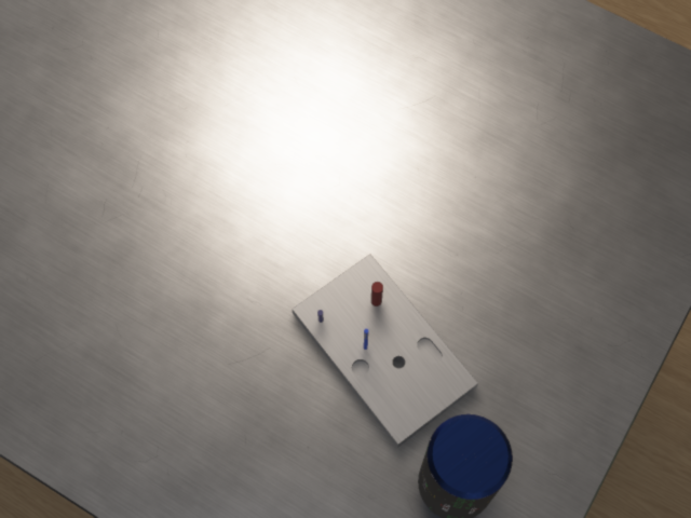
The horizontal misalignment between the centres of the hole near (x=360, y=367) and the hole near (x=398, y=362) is 35 millimeters.
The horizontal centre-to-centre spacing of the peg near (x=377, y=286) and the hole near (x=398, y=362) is 62 millimeters.
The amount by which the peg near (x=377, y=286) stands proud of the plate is 37 millimeters.
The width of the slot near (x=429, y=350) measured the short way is 15 millimeters.
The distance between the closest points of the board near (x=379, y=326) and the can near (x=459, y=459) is 22 millimeters.
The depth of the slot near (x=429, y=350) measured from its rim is 4 millimeters.
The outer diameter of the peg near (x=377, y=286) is 11 millimeters.
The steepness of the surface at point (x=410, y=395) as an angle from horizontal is 0 deg.
